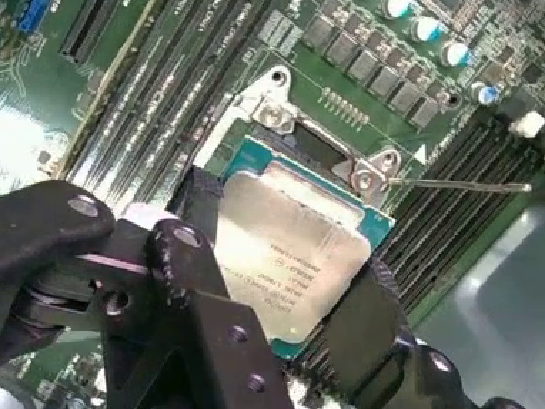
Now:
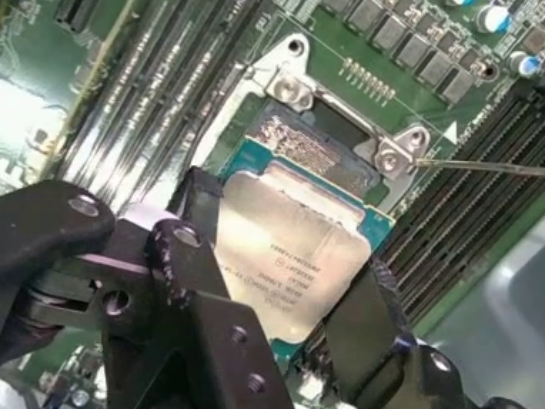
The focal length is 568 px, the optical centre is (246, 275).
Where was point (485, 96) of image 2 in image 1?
[450, 121]
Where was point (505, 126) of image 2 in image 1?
[468, 149]
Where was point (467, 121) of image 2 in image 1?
[434, 144]
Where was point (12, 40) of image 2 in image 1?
[19, 70]
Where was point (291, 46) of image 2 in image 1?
[275, 76]
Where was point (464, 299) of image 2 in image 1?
[436, 308]
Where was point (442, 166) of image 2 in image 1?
[414, 184]
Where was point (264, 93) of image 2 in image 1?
[250, 119]
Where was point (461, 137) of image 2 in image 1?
[429, 158]
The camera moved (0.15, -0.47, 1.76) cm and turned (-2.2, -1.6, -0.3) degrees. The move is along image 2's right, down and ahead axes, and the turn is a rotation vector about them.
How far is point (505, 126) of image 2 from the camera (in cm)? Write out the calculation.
Match in image 1: (468, 149)
Lens distortion: small
Without the rotation = (468, 149) rotated by (2.2, 1.6, 0.3) degrees = (489, 126)
Parallax in x = 489 - 505 = -16 px
Pixels from centre = 489 - 246 = 243 px
Depth = (focal length * move right - pixels from centre * move ahead) / parallax = (568 * 0.15 - 243 * 1.76) / (-16) = (85.2 - 427.68) / (-16) = -342.48 / (-16) = 21.4 cm
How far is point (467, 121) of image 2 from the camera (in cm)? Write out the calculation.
Match in image 1: (434, 144)
Lens distortion: small
Without the rotation = (434, 144) rotated by (2.2, 1.6, 0.3) degrees = (454, 120)
Parallax in x = 454 - 467 = -13 px
Pixels from centre = 454 - 246 = 208 px
Depth = (focal length * move right - pixels from centre * move ahead) / parallax = (568 * 0.15 - 208 * 1.76) / (-13) = (85.2 - 366.08) / (-13) = -280.88 / (-13) = 21.6 cm
